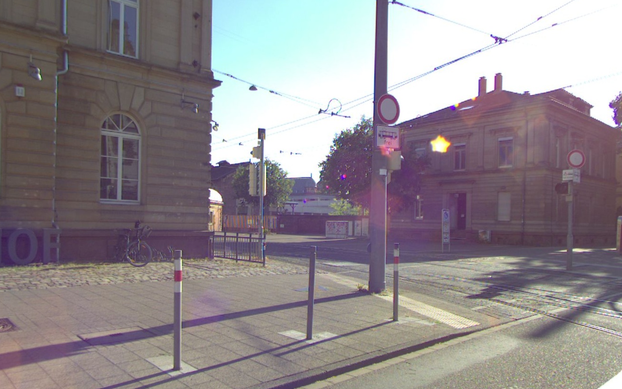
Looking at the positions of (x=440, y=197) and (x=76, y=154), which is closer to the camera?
(x=76, y=154)

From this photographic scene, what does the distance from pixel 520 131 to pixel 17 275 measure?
34835mm

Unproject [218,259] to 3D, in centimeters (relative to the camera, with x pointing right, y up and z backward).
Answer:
(-312, -211, -1554)

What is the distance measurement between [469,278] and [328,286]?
4.73 metres

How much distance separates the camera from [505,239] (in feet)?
119

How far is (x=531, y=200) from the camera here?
35.3m

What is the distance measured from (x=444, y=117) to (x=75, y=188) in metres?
33.7

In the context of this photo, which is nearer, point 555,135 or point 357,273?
point 357,273

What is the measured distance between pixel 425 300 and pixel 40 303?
21.6 feet

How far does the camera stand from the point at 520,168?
35980 mm

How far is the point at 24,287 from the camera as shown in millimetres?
8016

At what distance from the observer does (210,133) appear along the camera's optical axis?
52.6 ft

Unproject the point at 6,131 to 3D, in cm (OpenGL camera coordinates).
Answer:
(-772, 157, -1126)

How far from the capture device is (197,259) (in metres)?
15.0

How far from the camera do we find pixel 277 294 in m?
8.56

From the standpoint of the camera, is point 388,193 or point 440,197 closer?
point 388,193

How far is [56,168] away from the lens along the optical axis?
12489 mm

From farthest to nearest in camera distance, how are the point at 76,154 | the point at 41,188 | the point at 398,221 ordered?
the point at 398,221
the point at 76,154
the point at 41,188

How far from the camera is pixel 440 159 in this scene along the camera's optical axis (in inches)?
1598

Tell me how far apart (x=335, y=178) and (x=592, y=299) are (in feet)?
89.5

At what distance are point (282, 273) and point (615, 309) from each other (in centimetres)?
678

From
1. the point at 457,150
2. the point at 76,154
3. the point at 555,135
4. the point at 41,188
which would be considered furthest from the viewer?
the point at 457,150

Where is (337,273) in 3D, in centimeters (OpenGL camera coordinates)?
(72, -211, -1311)
